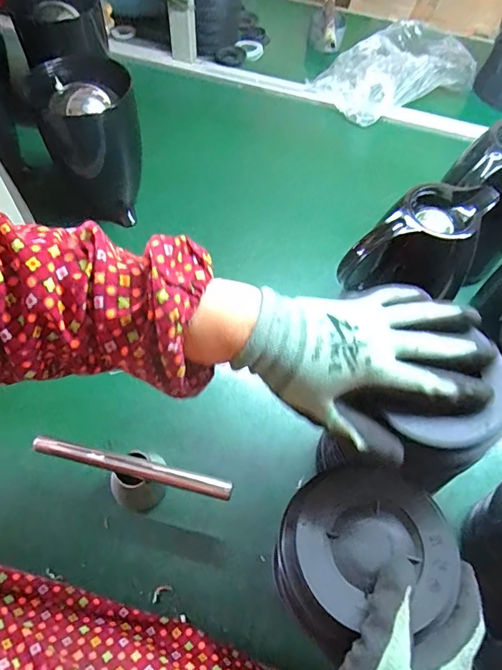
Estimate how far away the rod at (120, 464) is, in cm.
44.9
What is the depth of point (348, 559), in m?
0.31
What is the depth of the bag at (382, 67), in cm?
87.2
